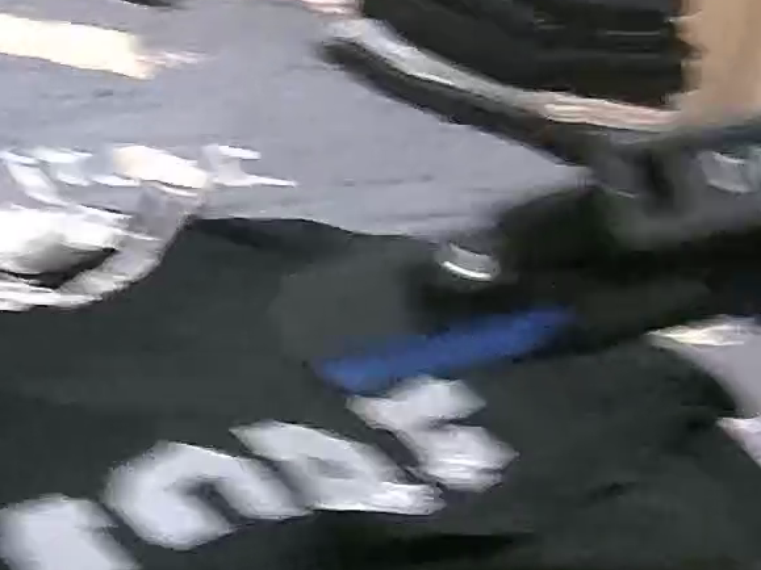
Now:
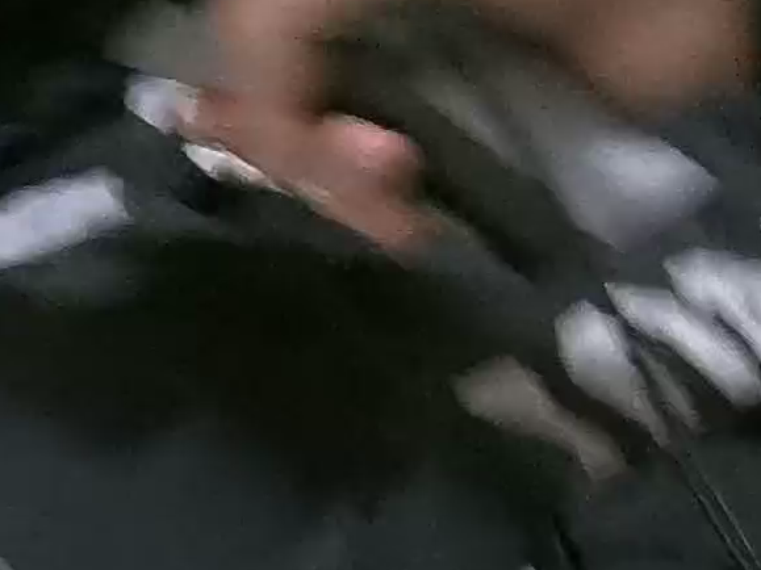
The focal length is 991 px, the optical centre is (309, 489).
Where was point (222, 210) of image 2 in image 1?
out of view
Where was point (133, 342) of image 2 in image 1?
out of view
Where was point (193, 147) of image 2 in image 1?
out of view
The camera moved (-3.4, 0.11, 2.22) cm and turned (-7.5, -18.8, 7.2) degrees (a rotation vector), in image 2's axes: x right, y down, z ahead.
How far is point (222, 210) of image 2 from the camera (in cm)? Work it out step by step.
Same point in image 1: out of view, so can't triangulate
Estimated depth ≈ 35.2 cm
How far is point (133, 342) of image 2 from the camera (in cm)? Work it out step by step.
Same point in image 1: out of view, so can't triangulate
Estimated depth ≈ 27.5 cm
